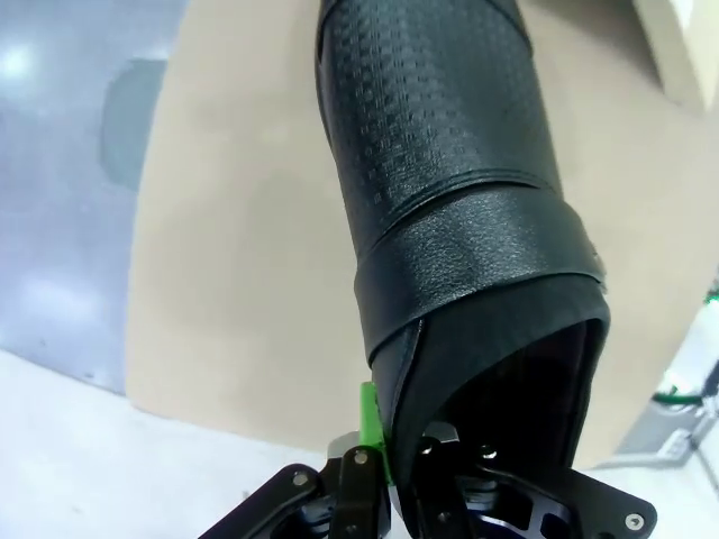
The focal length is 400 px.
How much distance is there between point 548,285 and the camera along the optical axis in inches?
3.42

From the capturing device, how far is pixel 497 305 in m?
0.09

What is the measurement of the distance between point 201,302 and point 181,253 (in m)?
0.04

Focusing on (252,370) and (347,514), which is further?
(252,370)

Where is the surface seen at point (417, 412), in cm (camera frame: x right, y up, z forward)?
(1.2, -2.9, 9.3)

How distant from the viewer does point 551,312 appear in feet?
0.28

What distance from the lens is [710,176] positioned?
31.1 centimetres

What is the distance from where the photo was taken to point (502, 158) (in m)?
0.10

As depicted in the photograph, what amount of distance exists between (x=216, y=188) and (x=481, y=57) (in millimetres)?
219

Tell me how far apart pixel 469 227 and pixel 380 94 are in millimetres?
47

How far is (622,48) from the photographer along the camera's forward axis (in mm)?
253

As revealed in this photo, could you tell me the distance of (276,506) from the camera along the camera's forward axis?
0.290 ft

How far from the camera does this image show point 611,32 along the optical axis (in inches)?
9.71

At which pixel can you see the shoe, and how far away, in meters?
(449, 168), 0.097 meters

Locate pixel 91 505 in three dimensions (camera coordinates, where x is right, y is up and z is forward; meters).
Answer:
(-1.422, -1.108, 1.537)

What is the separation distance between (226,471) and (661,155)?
1.66 meters

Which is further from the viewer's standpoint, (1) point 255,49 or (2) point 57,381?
(2) point 57,381

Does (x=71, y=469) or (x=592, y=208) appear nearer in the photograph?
(x=592, y=208)
